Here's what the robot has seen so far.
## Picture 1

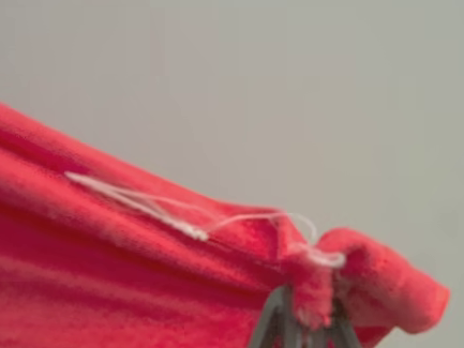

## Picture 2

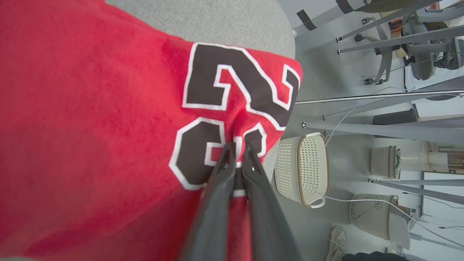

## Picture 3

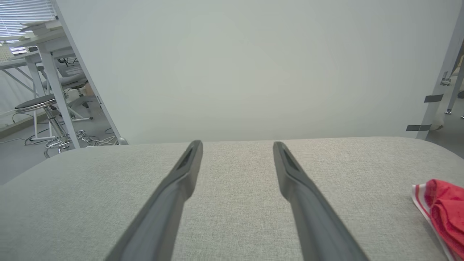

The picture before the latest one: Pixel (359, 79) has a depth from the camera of 158.5 centimeters.
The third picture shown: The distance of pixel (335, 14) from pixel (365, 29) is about 8.6 centimeters.
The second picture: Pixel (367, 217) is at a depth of 135.1 centimeters.
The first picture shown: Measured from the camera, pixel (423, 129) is 39.6 centimeters away.
